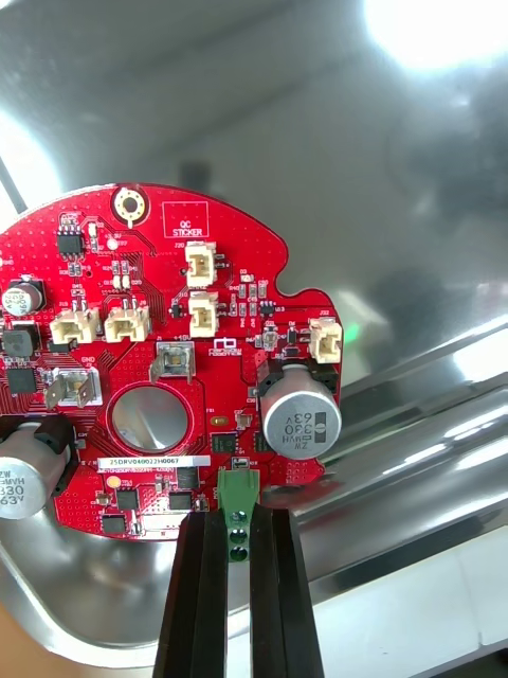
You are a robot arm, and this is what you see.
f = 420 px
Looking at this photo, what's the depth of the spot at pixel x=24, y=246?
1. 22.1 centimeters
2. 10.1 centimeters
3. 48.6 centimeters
2
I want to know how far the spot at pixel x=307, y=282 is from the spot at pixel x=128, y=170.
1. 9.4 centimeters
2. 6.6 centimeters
2
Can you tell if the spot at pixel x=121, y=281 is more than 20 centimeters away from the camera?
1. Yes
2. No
2
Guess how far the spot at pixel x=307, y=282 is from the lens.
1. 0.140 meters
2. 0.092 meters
1
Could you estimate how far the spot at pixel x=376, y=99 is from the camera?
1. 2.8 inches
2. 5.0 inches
2
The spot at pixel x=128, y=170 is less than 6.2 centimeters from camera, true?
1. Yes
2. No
2
